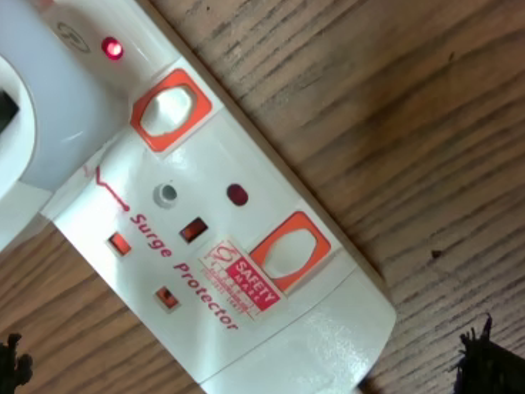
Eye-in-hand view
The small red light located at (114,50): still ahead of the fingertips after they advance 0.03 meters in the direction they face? Yes
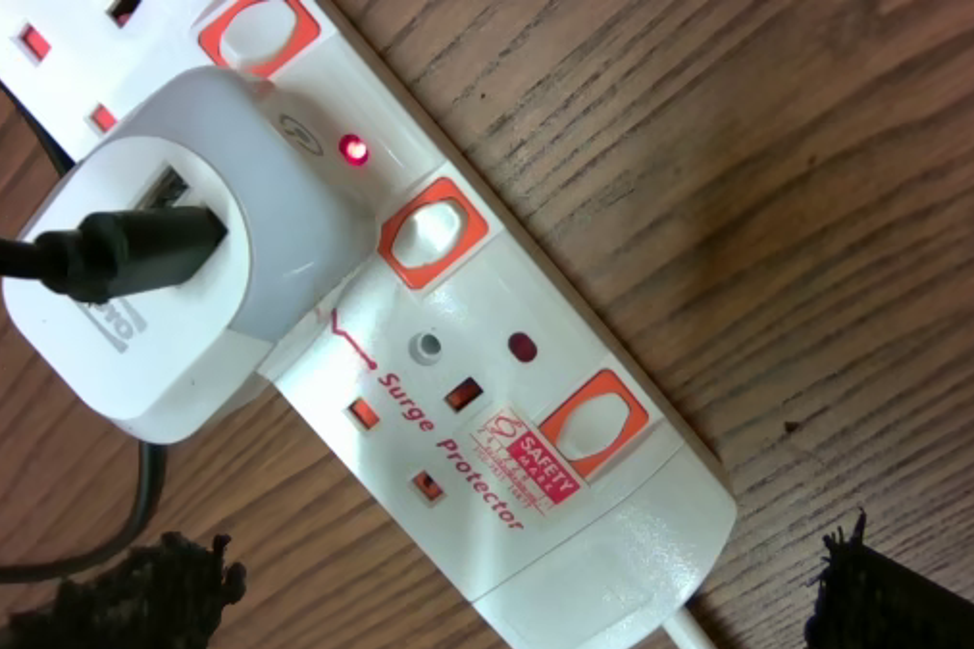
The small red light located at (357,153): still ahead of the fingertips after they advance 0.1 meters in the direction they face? No
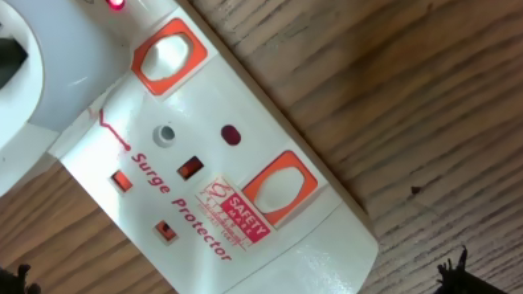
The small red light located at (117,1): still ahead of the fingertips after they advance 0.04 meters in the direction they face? Yes
